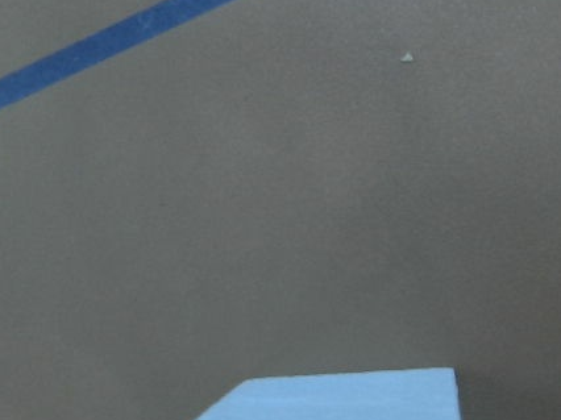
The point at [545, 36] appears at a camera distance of 16.6 centimetres.
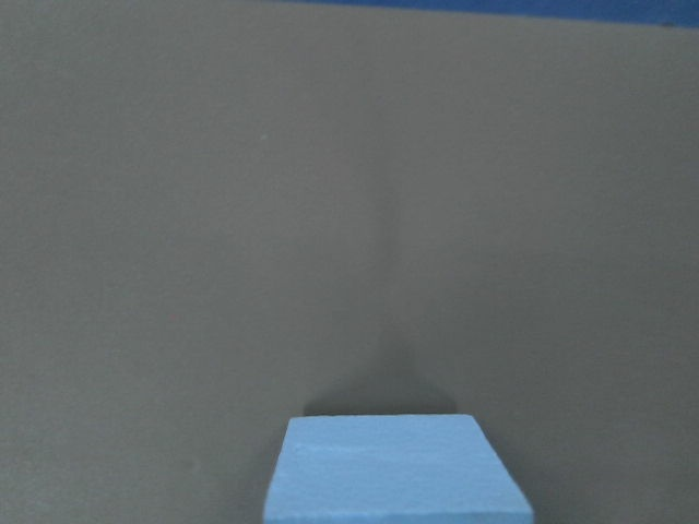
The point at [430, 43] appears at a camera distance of 18.9 centimetres.
